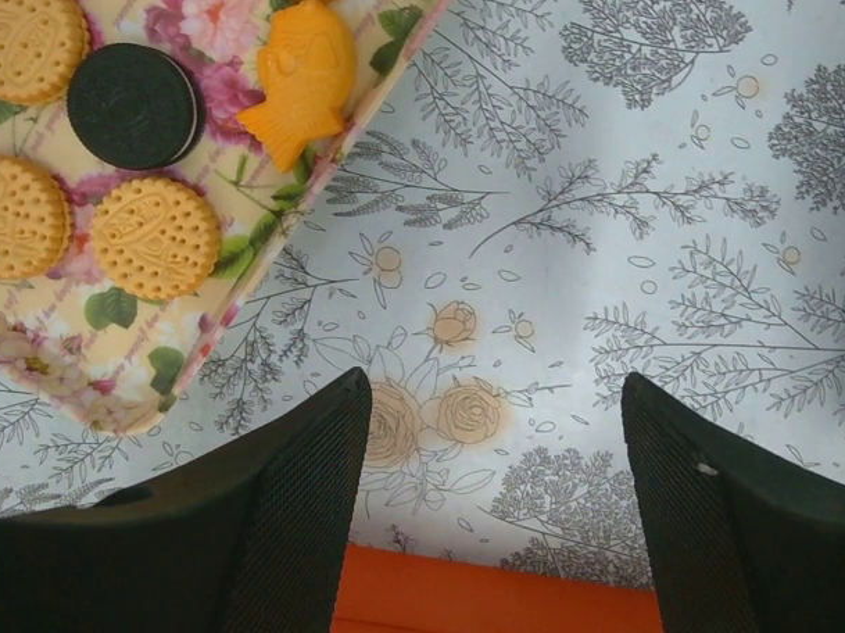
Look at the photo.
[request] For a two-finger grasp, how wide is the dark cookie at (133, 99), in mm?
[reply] approx. 48 mm
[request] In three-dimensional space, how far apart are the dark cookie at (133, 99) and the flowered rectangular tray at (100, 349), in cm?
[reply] approx. 10.5 cm
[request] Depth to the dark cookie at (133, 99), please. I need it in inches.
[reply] approx. 8.7 in
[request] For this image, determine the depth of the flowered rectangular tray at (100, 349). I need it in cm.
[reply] approx. 24.9 cm
